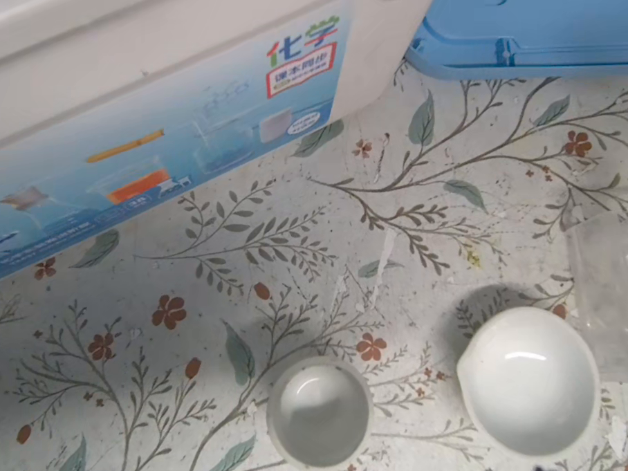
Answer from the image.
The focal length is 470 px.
> Suppose a sheet of paper hides the photo's left half. Would most of the larger dish at [529, 382] be hidden?
no
> Should a planner that only sees the right half of the picture be able to grasp the larger dish at [529, 382]?
yes
